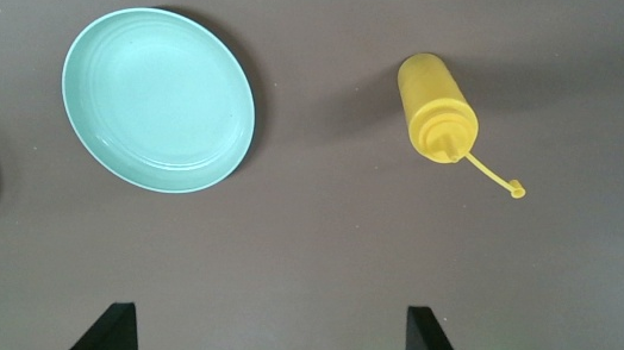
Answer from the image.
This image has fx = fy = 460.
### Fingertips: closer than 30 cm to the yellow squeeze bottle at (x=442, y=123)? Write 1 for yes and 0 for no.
1

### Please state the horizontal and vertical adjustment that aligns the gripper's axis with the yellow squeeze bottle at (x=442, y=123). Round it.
The gripper should go 11 cm to the right and 6 cm up.

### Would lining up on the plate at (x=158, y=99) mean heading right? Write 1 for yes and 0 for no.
0

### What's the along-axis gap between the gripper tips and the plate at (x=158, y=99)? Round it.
Around 34 cm to go.

